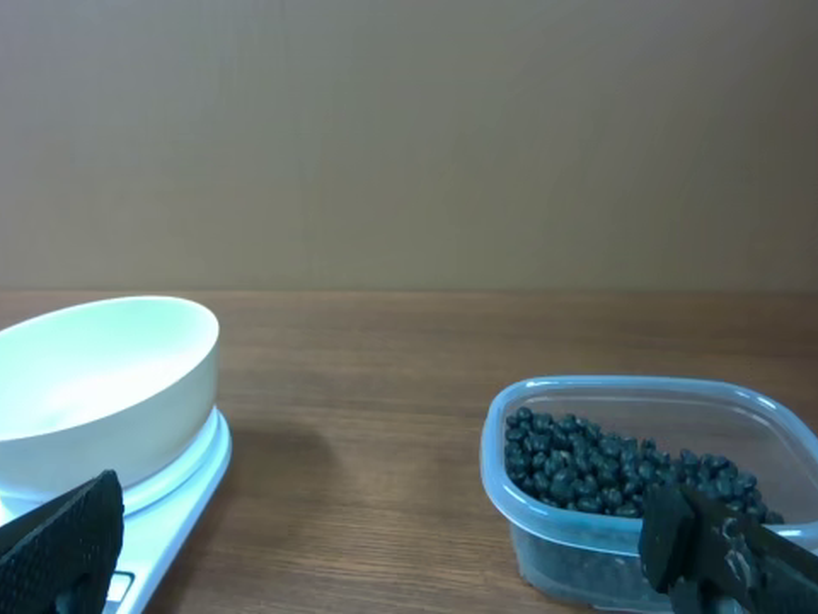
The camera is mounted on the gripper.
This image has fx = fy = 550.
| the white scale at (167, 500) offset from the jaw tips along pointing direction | 17.5 centimeters. |
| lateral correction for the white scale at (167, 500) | Left: 13.3 centimeters. |
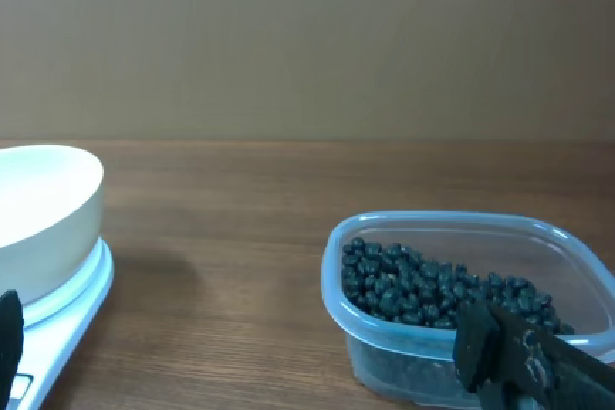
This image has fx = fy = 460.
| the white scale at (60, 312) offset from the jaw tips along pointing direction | 17.7 centimeters. |
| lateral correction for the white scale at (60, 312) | Left: 13.4 centimeters. |
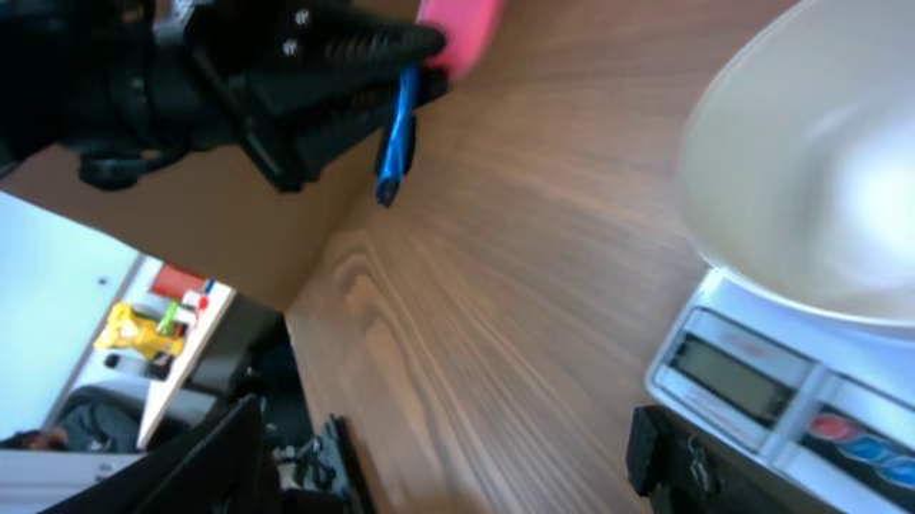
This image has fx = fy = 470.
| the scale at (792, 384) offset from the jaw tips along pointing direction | 10.7 centimeters. |
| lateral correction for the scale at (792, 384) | Right: 16.5 centimeters. |
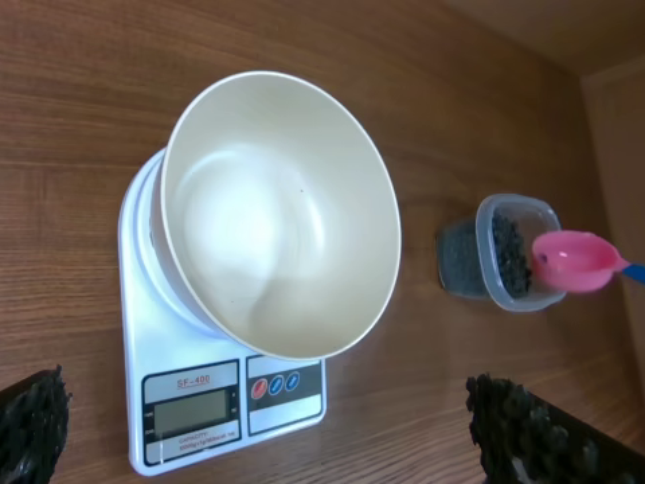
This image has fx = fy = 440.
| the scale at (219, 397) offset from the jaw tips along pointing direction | 14.5 centimeters. |
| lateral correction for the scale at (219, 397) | Left: 3.9 centimeters. |
